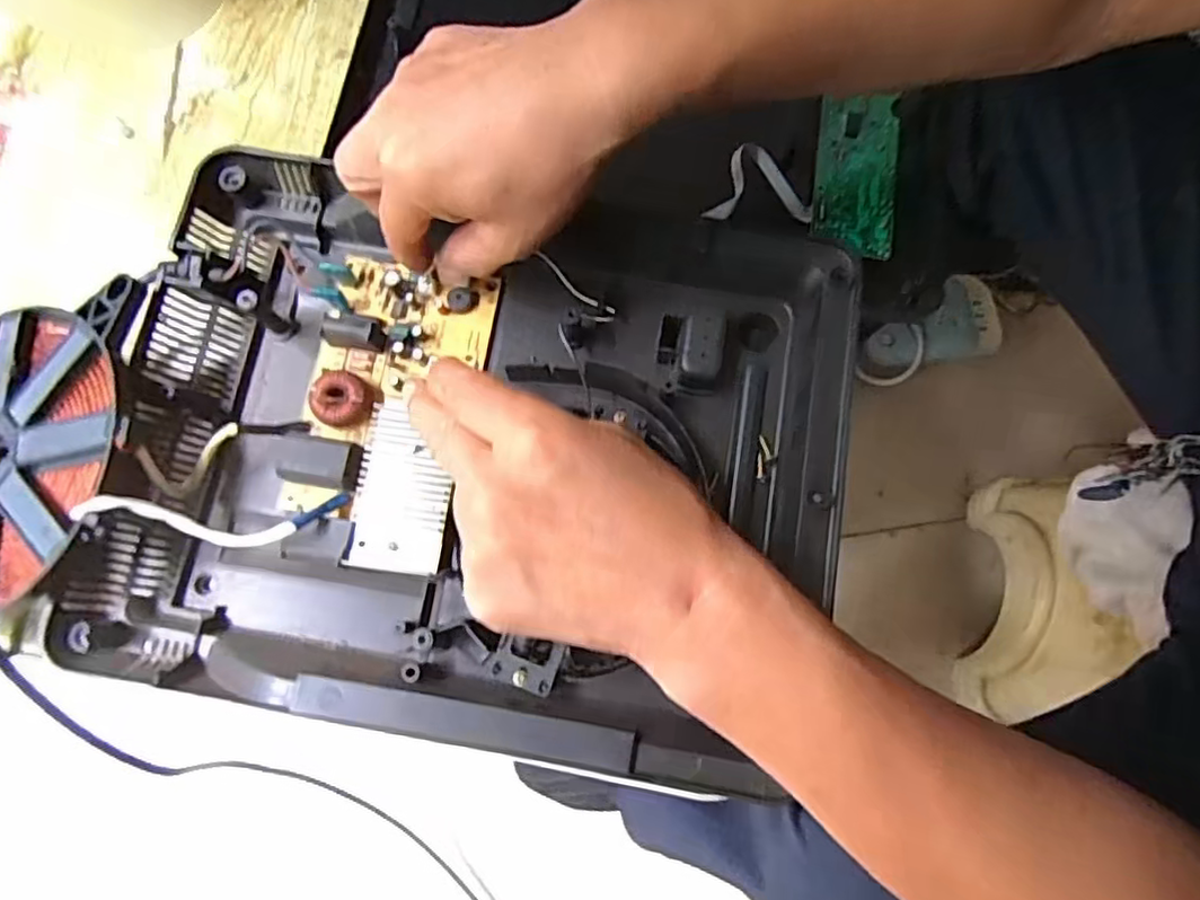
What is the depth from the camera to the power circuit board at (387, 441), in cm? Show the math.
Edge pixels: (401, 265), (347, 566)
Physical span parallel to the image plane ≈ 15.9 cm
Span in pixels = √((401 - 347)² + (566 - 265)²) = 306 px
Focal length ≈ 700 px
Distance = focal length × physical span / span in pixels = 700 × 15.9 / 306 = 36.4 cm
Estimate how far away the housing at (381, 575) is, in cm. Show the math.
Edge pixels: (76, 314), (844, 437)
Physical span parallel to the image plane ≈ 40.0 cm
Span in pixels = √((844 - 76)² + (437 - 314)²) = 778 px
Distance = focal length × physical span / span in pixels = 700 × 40.0 / 778 = 36.0 cm
